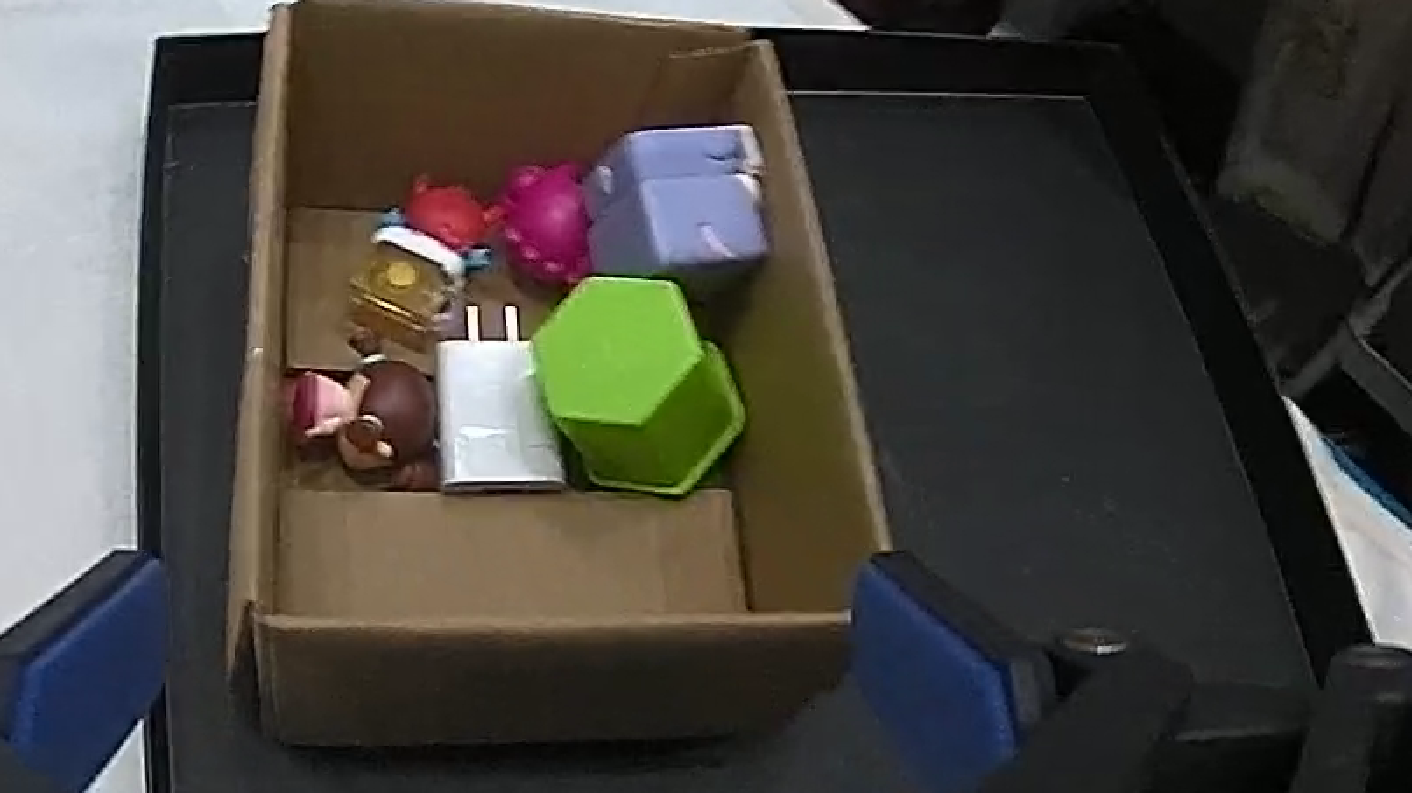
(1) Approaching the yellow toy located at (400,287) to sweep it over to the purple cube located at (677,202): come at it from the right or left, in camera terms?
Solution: Left
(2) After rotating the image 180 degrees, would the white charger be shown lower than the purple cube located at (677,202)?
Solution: No
